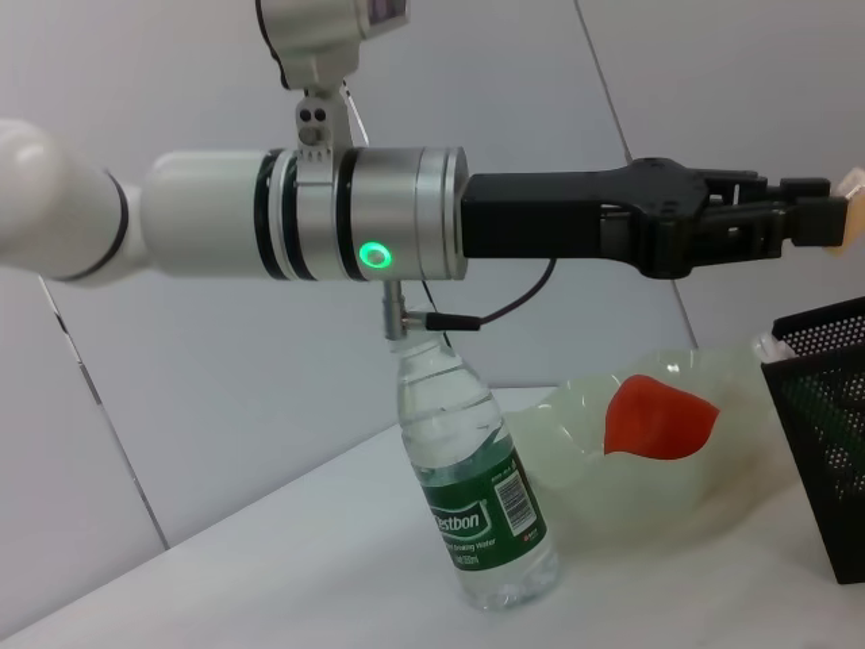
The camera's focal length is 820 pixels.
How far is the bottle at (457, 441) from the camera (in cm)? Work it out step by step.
Physical size ≈ 15.9 cm
Opposite edges: (412, 332), (523, 602)
Apparent size = √((523 − 412)² + (602 − 332)²) = 292 px
Depth = focal length × physical size / apparent size = 820 × 15.9 / 292 = 44.7 cm
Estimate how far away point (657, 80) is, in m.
0.621
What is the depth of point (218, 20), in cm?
91.6
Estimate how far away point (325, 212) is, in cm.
35.3
